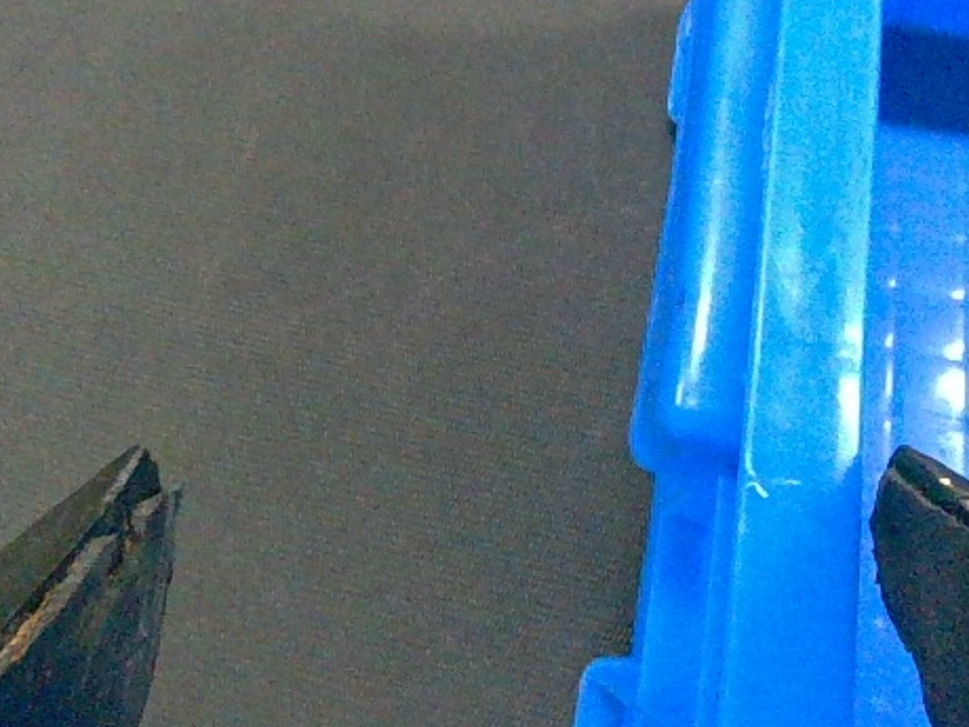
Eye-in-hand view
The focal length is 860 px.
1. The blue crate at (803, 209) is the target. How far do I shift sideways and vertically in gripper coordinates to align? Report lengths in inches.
1.6 in to the right / 0.8 in up
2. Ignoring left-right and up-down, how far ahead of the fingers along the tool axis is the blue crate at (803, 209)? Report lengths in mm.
31 mm
